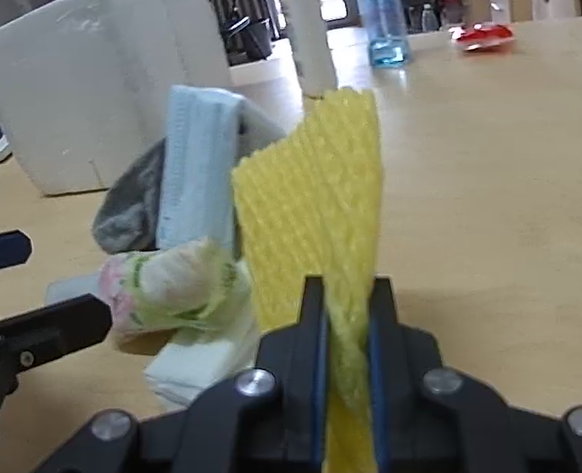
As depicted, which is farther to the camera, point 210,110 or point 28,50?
point 28,50

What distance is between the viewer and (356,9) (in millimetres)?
3482

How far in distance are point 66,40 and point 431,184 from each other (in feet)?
0.904

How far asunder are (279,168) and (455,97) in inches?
10.62

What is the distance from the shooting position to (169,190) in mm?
256

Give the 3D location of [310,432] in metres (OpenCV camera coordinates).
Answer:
(0.003, 0.033, 0.074)

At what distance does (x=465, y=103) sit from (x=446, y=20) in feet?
8.159

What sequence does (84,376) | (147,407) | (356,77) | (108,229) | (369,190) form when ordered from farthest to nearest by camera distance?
(356,77) > (108,229) > (84,376) > (147,407) > (369,190)

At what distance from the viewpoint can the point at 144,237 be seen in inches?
10.92

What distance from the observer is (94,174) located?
374 mm

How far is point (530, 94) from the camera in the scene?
33.3 cm

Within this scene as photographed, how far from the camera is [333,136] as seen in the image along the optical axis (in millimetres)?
134

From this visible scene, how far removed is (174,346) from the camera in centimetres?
20.2

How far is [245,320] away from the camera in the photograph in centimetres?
20.5

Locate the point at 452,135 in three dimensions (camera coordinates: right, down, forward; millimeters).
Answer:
(113, -70, 313)

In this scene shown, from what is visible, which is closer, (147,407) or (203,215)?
(147,407)

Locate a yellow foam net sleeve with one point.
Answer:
[315, 177]

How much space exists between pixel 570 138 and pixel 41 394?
0.351 metres
